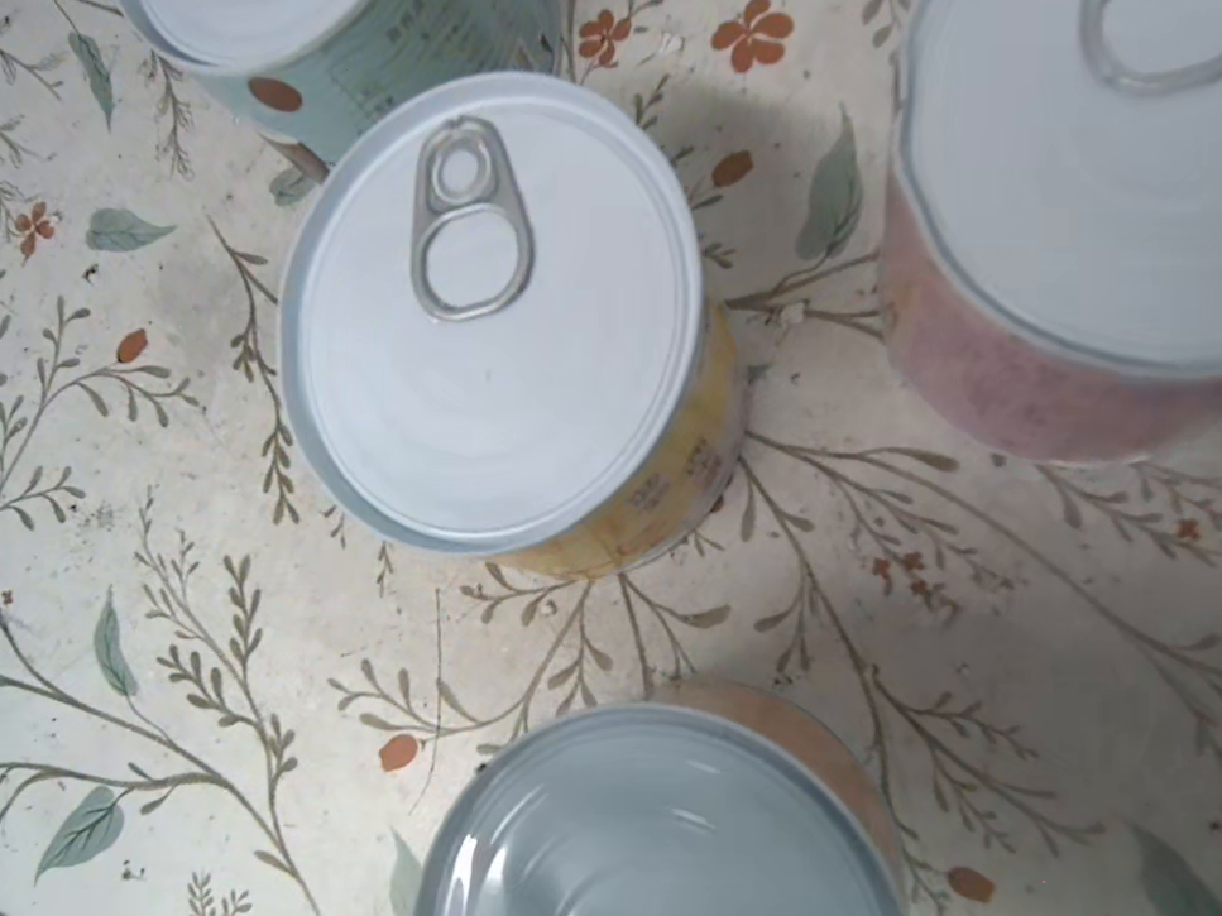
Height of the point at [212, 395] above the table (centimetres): 0.0
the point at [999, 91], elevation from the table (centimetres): 6.0
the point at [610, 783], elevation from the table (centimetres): 6.1
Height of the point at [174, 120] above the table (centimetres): 0.0
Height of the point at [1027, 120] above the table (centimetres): 5.9
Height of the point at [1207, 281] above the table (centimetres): 5.9
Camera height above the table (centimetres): 18.4
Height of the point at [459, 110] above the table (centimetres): 5.9
